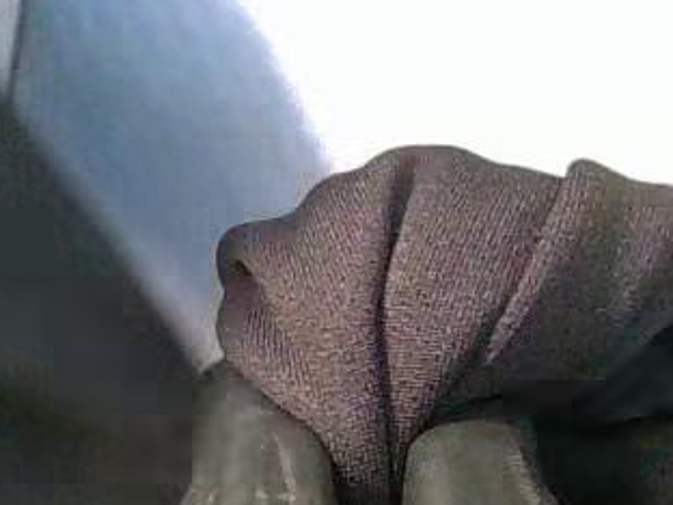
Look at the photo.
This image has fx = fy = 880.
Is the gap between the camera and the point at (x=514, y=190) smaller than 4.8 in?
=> Yep
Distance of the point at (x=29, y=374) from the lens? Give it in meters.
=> The depth is 0.09 m.
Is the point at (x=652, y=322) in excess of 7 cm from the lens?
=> Yep
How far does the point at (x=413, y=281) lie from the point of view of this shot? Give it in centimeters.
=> That's 7 cm.
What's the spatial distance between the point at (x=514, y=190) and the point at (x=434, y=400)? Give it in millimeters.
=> It comes to 20 mm.
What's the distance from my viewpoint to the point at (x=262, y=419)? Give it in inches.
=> The camera is 3 in from the point at (x=262, y=419).
